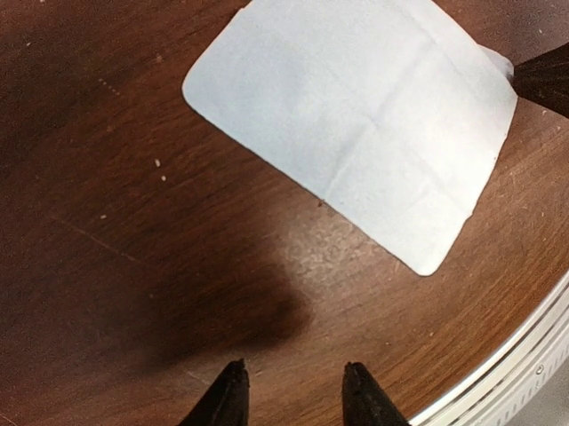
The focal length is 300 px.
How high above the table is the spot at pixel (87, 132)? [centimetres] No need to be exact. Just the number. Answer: 0
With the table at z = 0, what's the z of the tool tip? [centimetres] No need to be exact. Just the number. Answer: 3
